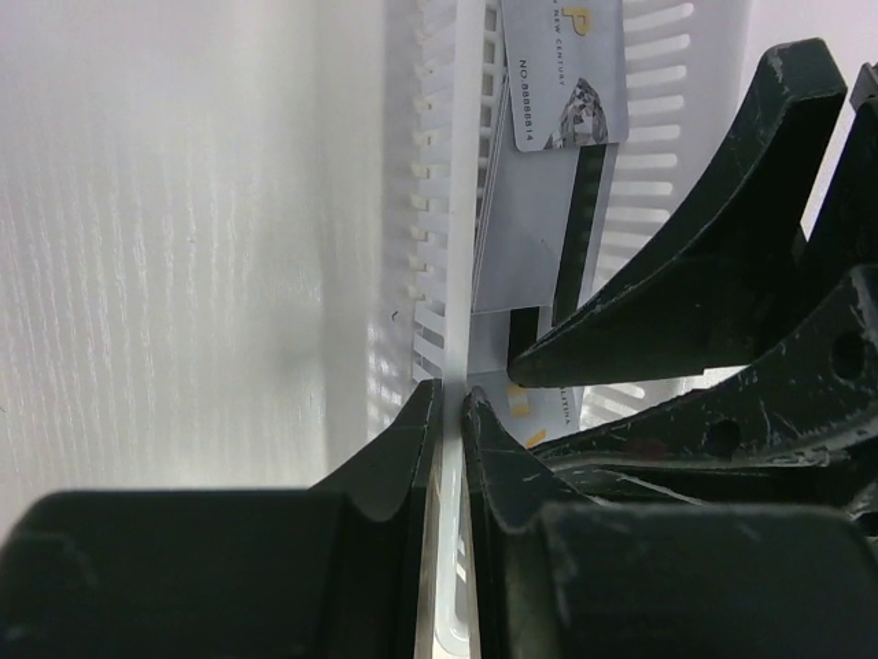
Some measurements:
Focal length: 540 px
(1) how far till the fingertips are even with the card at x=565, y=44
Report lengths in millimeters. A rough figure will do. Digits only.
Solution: 109
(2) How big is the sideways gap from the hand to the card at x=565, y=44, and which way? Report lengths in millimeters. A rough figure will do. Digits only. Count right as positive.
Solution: 39
